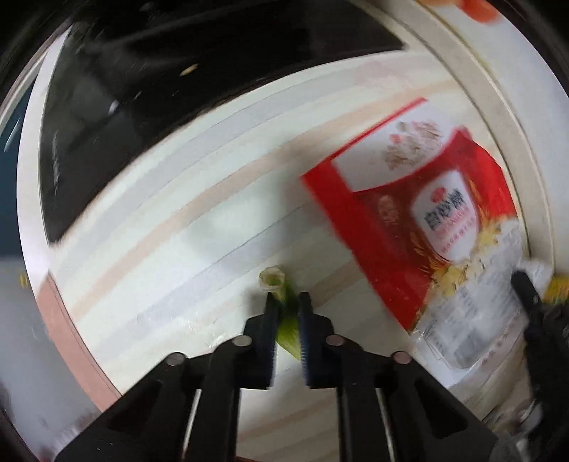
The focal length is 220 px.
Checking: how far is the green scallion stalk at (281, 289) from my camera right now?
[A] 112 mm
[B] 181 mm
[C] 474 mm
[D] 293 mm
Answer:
[A] 112 mm
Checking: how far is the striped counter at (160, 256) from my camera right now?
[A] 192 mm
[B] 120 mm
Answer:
[B] 120 mm
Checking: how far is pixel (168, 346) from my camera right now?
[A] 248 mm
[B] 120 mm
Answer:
[B] 120 mm
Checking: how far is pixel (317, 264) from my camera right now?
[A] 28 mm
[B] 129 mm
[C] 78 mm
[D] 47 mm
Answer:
[B] 129 mm
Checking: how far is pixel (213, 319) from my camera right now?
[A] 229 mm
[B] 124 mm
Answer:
[B] 124 mm
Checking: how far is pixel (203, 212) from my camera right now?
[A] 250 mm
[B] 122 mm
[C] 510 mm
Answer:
[B] 122 mm
